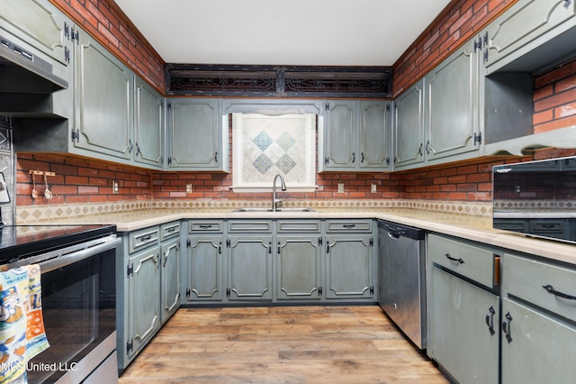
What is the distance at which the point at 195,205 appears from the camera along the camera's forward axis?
3078 mm

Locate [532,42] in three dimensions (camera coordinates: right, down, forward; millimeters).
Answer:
(1221, -744, 1347)

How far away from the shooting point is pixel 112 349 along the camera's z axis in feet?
4.57

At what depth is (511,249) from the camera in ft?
3.67

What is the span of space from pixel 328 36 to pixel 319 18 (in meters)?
0.26

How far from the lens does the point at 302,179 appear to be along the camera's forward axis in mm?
3119

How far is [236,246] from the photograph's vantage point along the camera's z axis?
252cm

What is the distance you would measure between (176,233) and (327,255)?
1.39 meters

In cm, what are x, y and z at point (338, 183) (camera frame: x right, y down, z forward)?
(59, -10, 315)

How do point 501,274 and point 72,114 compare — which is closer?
point 501,274

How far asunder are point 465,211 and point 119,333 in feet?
8.55

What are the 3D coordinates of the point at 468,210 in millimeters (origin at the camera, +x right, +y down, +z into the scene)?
(1437, 147, 2146)

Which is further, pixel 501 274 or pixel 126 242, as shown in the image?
pixel 126 242

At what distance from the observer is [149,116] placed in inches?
98.3

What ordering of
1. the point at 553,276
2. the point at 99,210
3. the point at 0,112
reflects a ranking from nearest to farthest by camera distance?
the point at 553,276 < the point at 0,112 < the point at 99,210

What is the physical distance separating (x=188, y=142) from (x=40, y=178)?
132 centimetres

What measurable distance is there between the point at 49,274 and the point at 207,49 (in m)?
2.26

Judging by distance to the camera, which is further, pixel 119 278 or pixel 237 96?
pixel 237 96

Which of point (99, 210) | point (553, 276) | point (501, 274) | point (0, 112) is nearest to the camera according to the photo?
point (553, 276)

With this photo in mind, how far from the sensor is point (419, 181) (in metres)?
2.90

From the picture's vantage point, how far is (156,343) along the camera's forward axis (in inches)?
76.6

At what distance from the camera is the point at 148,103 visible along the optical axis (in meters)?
2.48

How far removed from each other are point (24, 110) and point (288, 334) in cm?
214
